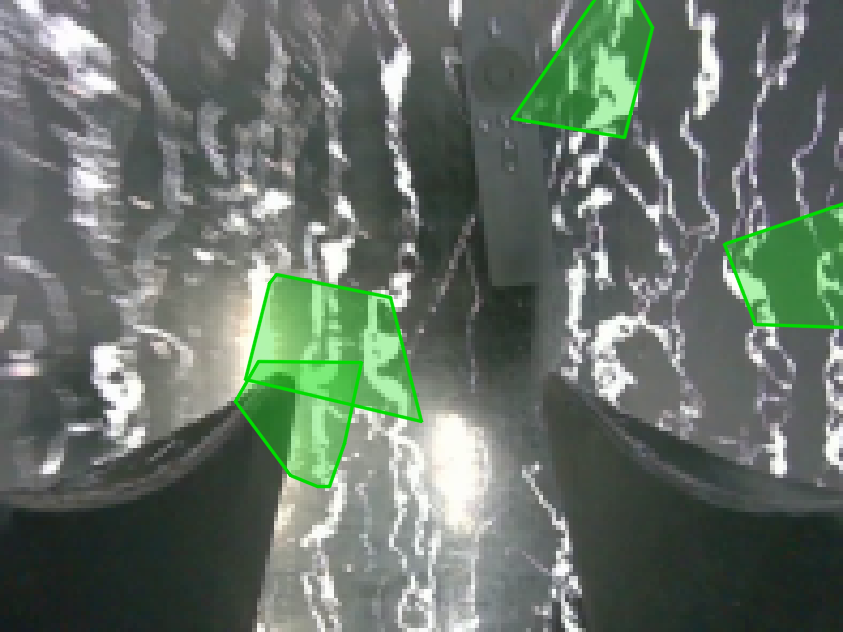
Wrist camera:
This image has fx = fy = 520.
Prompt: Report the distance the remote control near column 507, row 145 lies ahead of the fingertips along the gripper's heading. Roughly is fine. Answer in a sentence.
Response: Along where the gripper points, the separation between its tips and the remote control near column 507, row 145 is 0.19m.

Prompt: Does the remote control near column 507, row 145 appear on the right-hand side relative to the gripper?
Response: Yes.

